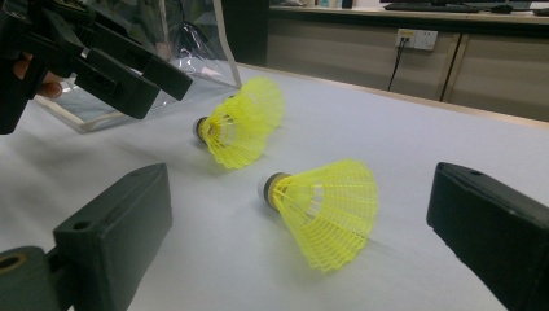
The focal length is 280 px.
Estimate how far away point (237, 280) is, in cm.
15.8
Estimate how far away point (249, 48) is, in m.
1.312
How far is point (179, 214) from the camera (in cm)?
20.4
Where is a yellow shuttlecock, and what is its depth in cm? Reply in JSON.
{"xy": [342, 182], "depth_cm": 18.1}
